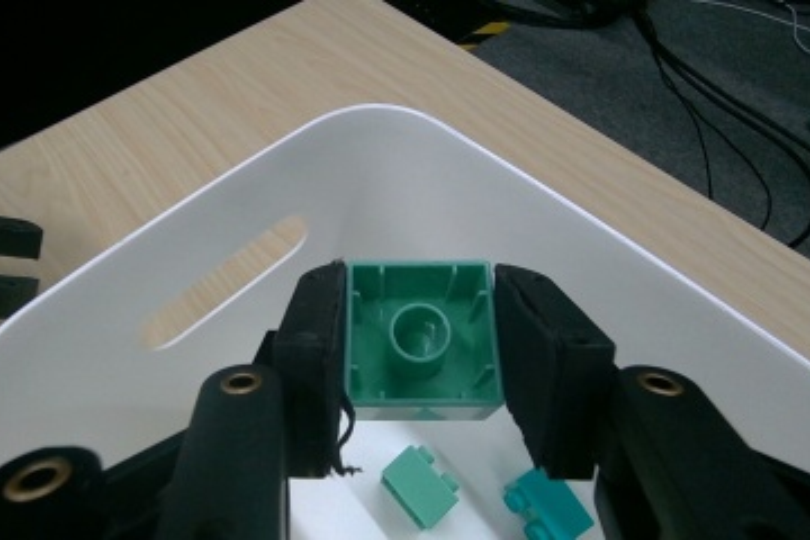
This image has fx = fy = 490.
**Question:** A laser rangefinder at the camera fires one pulse that strikes both the green block at (421, 365) and the studs-up teal brick at (421, 489). Does the reflection off the green block at (421, 365) come back later?
**Answer:** No

**Question:** Suppose the studs-up teal brick at (421, 489) and the green block at (421, 365) were shifted, keeping their distances from the camera, so it looked straight through both. Which would be at the back, the green block at (421, 365) or the studs-up teal brick at (421, 489)?
**Answer:** The studs-up teal brick

